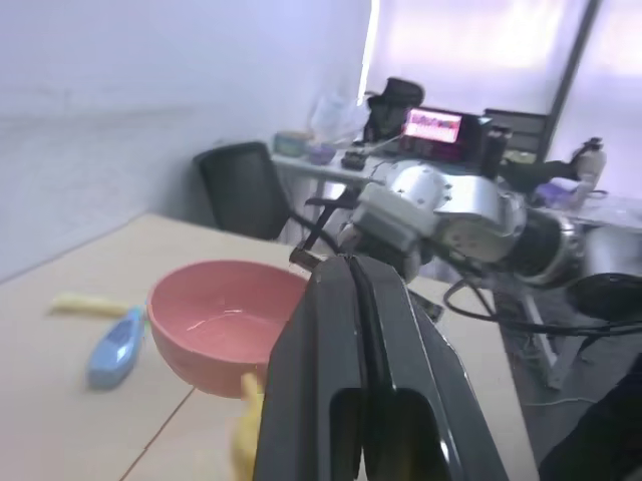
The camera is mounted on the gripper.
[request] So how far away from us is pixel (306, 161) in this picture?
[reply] 134.2 centimetres.
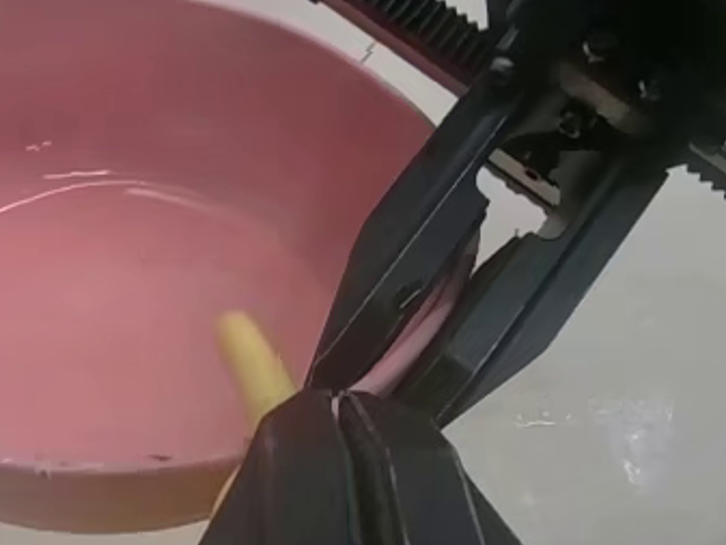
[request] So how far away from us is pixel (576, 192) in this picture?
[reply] 14.1 centimetres.
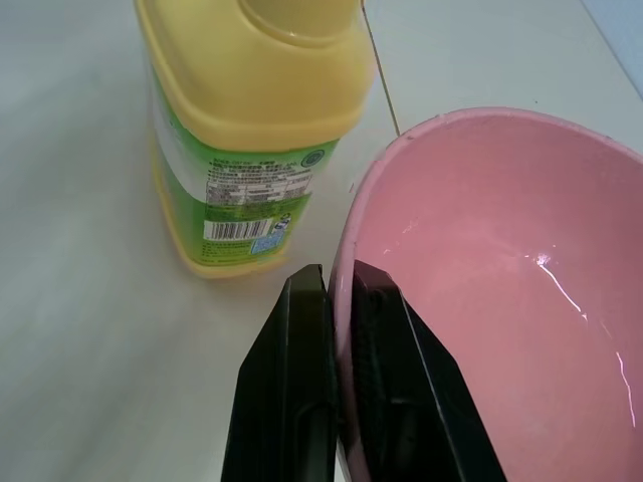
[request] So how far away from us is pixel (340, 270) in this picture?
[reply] 7.9 centimetres.
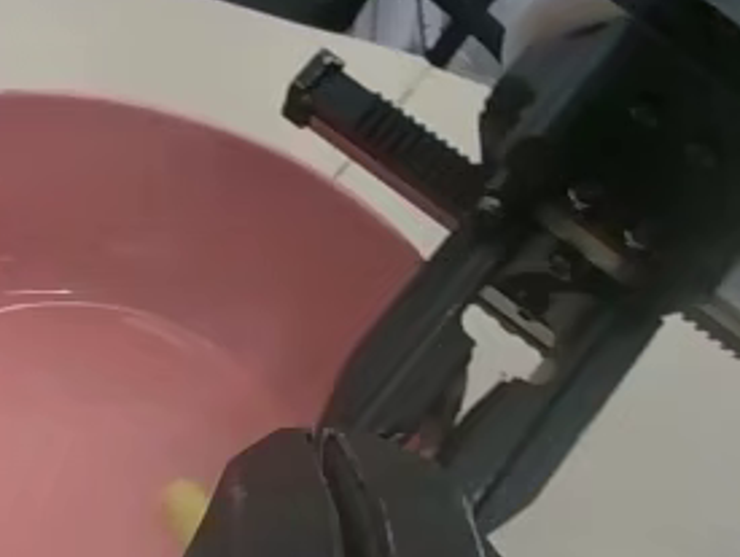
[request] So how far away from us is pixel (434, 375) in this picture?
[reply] 15.3 centimetres.
